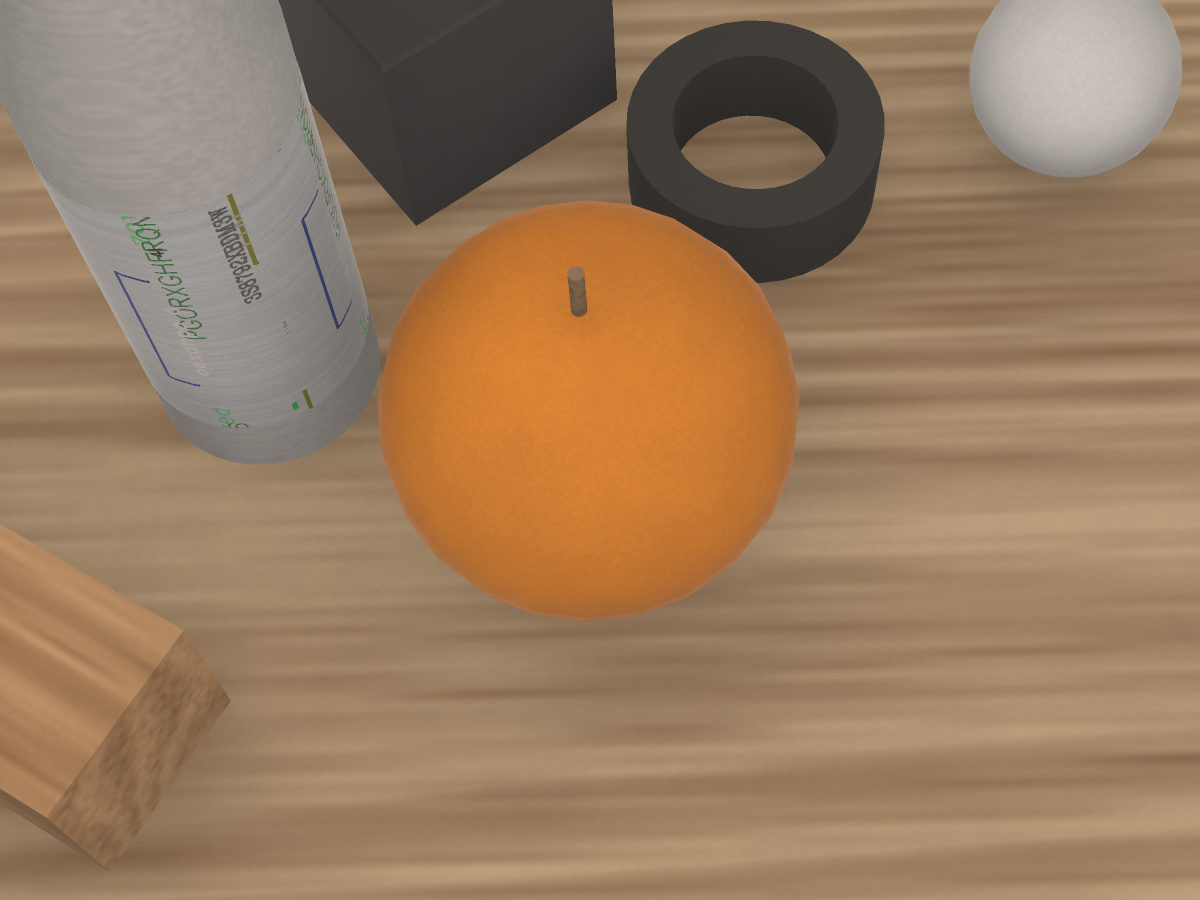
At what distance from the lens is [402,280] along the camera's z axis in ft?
1.155

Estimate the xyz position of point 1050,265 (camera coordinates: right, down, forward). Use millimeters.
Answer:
(88, -36, 348)

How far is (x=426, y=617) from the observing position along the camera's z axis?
319mm

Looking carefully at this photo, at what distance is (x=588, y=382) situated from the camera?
267 mm

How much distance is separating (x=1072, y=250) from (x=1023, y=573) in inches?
2.78

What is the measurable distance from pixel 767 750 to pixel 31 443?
151 millimetres

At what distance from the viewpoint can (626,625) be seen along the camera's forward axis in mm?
317

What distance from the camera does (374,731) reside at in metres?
0.310

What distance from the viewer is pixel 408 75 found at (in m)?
0.320

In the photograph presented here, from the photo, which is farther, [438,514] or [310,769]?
[310,769]

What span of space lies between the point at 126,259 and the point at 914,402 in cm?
14.7

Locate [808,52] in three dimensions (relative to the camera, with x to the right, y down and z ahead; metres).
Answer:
(0.041, -0.078, 0.350)

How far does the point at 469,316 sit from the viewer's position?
275 millimetres

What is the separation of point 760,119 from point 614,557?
129 millimetres

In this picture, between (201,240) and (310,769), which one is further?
(310,769)

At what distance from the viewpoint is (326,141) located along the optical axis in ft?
1.208
